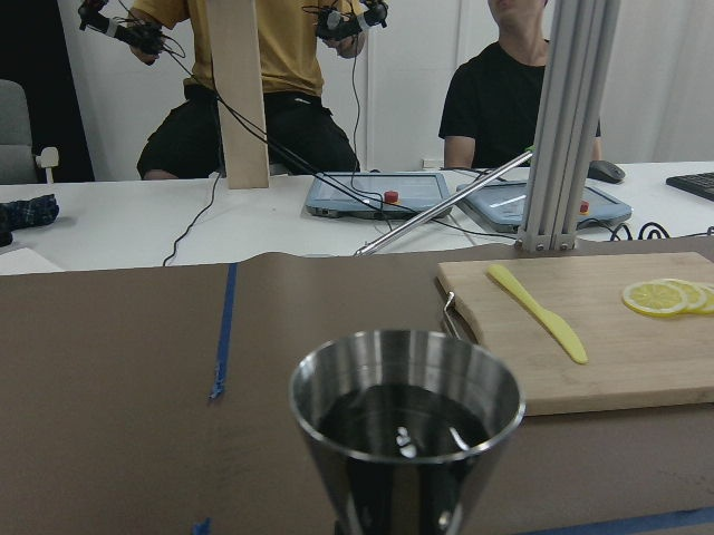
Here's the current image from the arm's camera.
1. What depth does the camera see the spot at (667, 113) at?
About 2.362 meters.
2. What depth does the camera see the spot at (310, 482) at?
About 0.348 meters.
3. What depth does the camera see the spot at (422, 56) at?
About 2.400 meters.
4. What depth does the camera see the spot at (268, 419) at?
About 0.399 meters.
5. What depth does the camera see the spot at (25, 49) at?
About 1.972 meters.
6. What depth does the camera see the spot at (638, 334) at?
About 0.474 meters.
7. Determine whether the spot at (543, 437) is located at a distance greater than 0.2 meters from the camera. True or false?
True.
